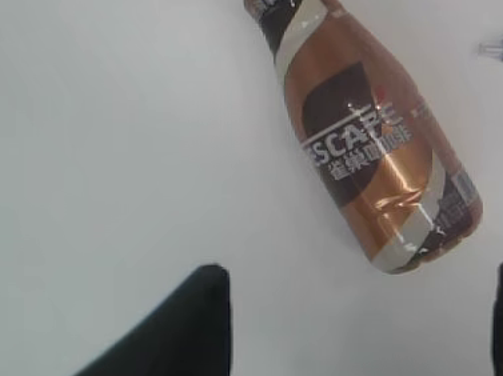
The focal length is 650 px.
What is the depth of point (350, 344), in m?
0.325
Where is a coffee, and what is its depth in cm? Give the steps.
Location: (356, 147)
Edge pixels: (288, 116), (392, 56)
Size in the image = sqrt((392 - 288)**2 + (116 - 56)**2) = 120 px
Real size ~ 5.2 cm
Distance = focal length * real size / size in the image = 650 * 5.2 / 120 = 28.2 cm
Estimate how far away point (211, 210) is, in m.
0.319
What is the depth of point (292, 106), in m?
0.279
